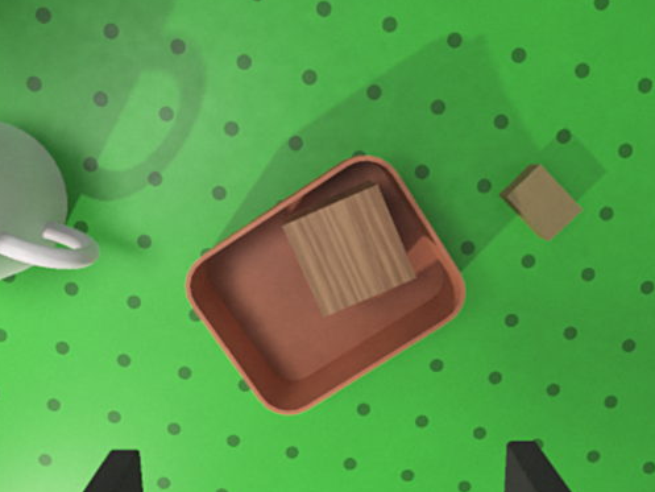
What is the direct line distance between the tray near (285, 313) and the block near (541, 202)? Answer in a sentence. The 3D distance between the tray near (285, 313) and the block near (541, 202) comes to 15.9 cm.
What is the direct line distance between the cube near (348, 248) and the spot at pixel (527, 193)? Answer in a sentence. The 3D distance between the cube near (348, 248) and the spot at pixel (527, 193) comes to 11.1 cm.
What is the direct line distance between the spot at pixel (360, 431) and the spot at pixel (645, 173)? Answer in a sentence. The 3D distance between the spot at pixel (360, 431) and the spot at pixel (645, 173) comes to 22.9 cm.
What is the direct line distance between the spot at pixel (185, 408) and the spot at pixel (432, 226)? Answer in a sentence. The 3D distance between the spot at pixel (185, 408) and the spot at pixel (432, 226) comes to 18.8 cm.
